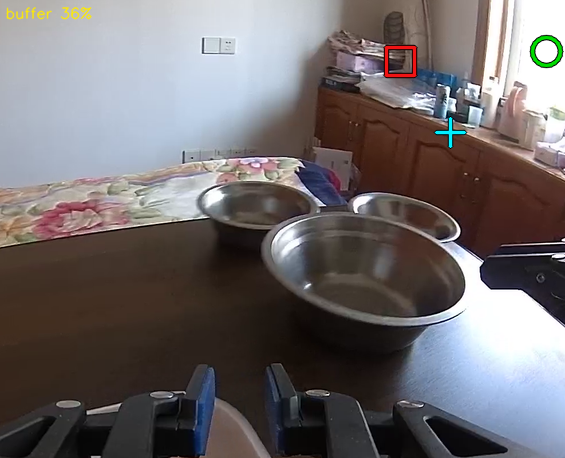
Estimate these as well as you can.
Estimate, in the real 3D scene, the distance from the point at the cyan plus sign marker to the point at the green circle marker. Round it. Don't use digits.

Two feet.

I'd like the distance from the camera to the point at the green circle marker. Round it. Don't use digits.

Five feet.

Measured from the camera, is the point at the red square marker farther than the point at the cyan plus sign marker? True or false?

True.

